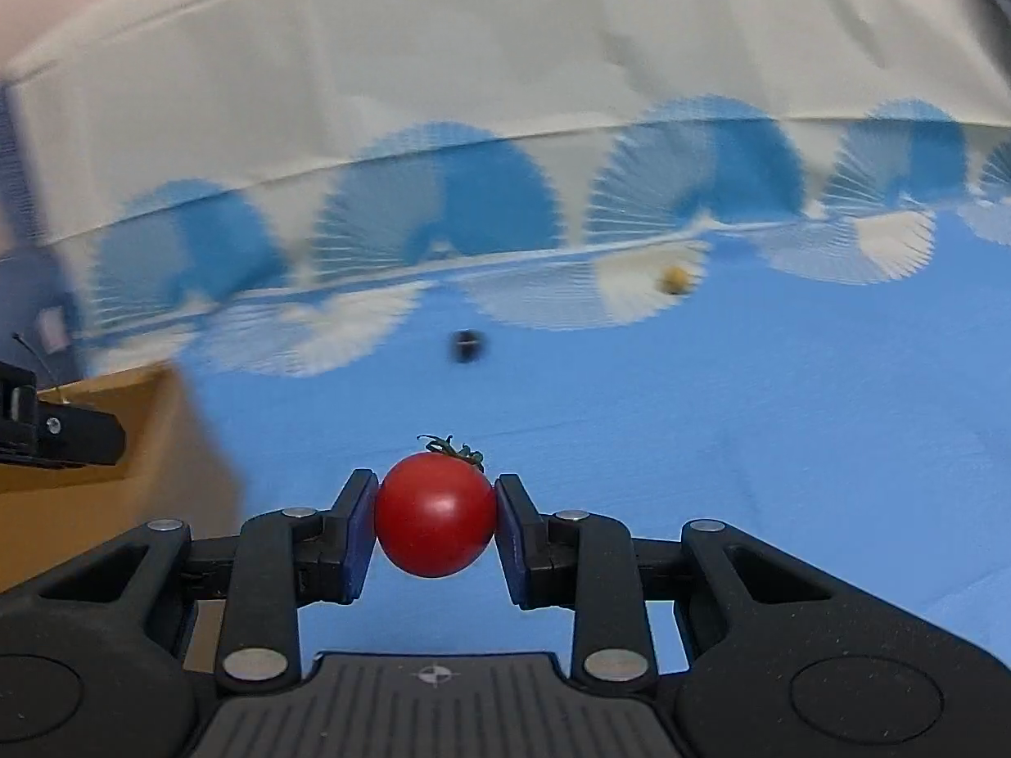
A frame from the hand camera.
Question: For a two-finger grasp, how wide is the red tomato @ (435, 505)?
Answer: 2.8 cm

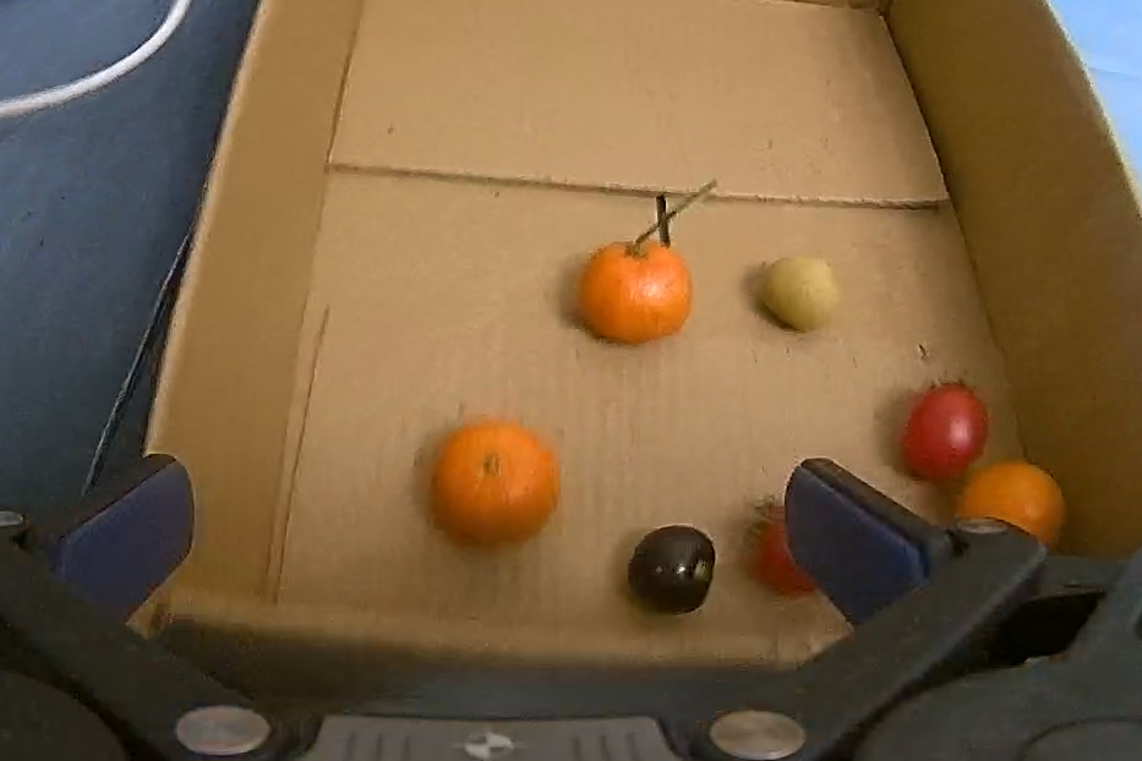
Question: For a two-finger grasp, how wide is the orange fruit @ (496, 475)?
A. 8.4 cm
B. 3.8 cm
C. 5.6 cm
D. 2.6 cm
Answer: B

